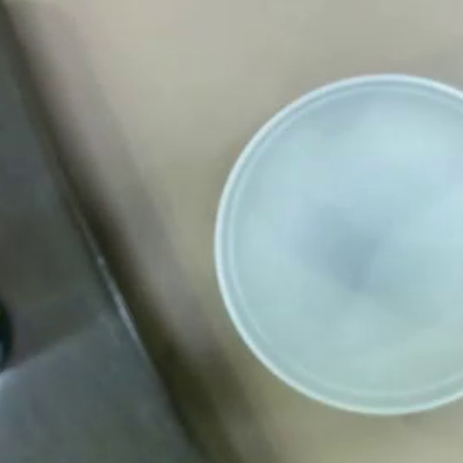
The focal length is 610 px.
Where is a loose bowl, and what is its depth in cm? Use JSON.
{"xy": [388, 242], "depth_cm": 23.8}
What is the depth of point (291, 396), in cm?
25.3
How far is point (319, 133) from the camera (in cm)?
21.9
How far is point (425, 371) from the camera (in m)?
0.22
